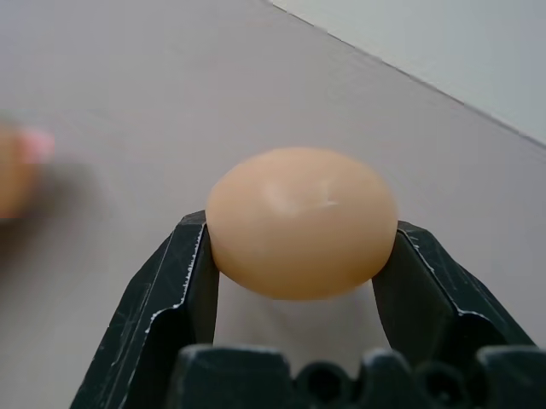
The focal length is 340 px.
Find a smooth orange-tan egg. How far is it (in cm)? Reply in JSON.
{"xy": [302, 219], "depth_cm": 7.1}
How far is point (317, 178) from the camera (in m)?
0.076
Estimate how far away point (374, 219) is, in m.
0.075
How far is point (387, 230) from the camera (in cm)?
7.6
